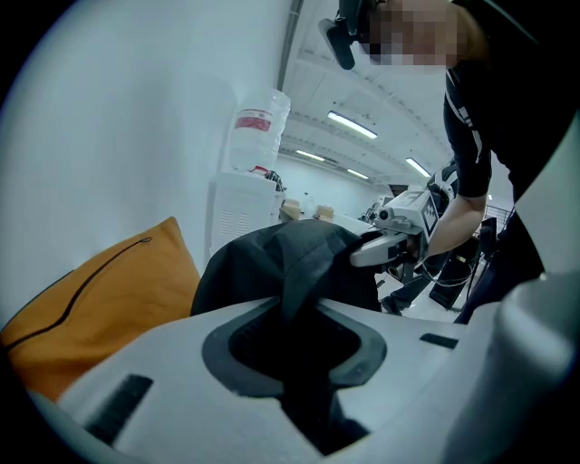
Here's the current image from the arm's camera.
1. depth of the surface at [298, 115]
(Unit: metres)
2.872 m
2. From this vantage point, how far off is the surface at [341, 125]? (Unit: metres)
2.841 m
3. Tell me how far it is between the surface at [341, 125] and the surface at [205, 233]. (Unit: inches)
153.1 in
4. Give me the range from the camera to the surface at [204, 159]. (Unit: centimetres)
46.9 cm
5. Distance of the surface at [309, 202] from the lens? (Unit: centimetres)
576.1 cm
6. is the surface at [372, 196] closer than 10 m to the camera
Yes
